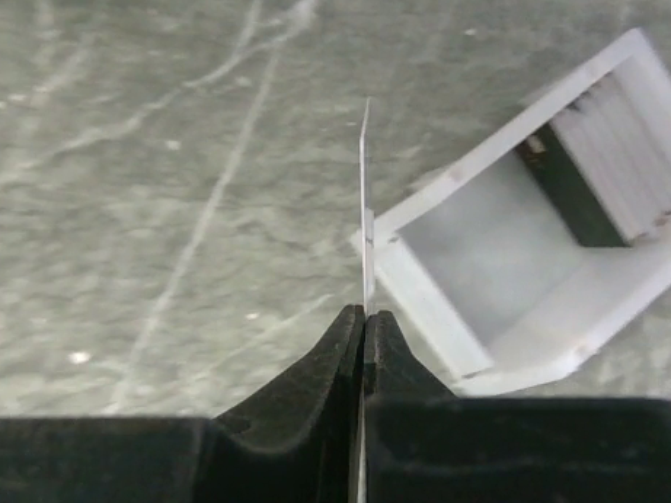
Q: What's the distance to the white tray near (x=417, y=291) from the camera position? No need to be exact.
A: 312 mm
Q: Say how far the point at (x=38, y=39) is from the white tray near (x=417, y=291). No need to be exact.
A: 249 mm
Q: Any idea how far the point at (x=382, y=144) is from the point at (x=454, y=266)? No need to be exact.
A: 87 mm
Q: Between the point at (x=431, y=102) and the point at (x=42, y=133), what's the distance? No need to be exact.
A: 222 mm
